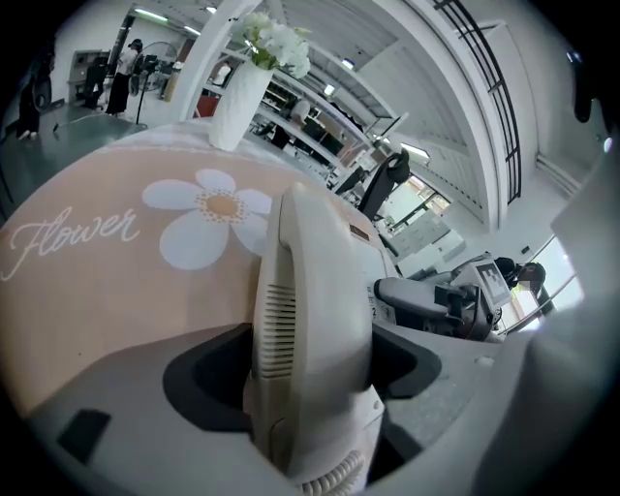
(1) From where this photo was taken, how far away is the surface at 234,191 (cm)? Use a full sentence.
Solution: The estimated depth of the surface at 234,191 from the camera is 19.1 cm.
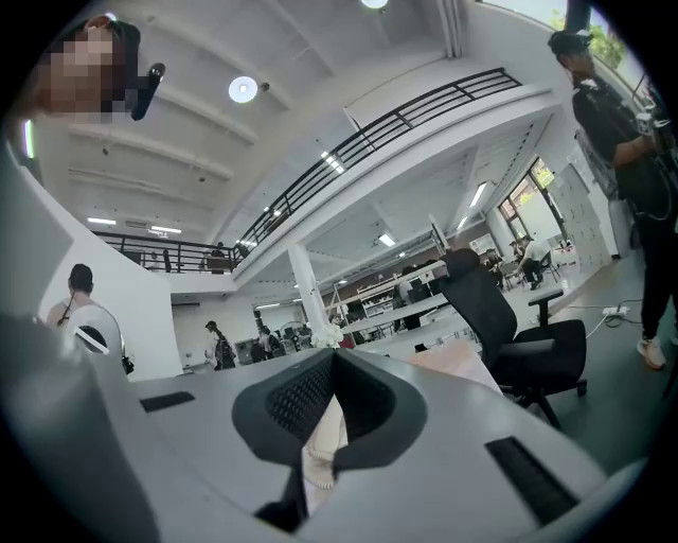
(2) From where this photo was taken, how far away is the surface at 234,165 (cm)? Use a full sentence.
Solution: The estimated depth of the surface at 234,165 from the camera is 428.4 cm.
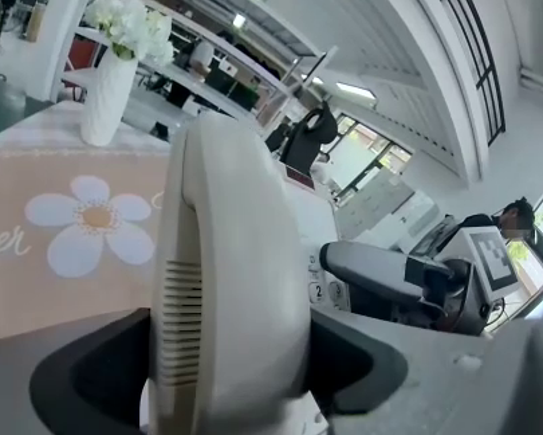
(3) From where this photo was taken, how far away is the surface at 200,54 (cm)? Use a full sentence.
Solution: The estimated depth of the surface at 200,54 from the camera is 165.8 cm.
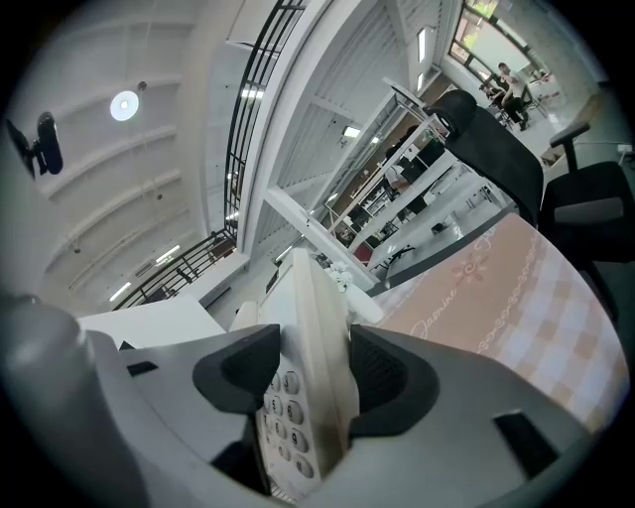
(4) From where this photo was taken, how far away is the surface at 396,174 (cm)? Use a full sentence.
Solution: The estimated depth of the surface at 396,174 from the camera is 184.9 cm.
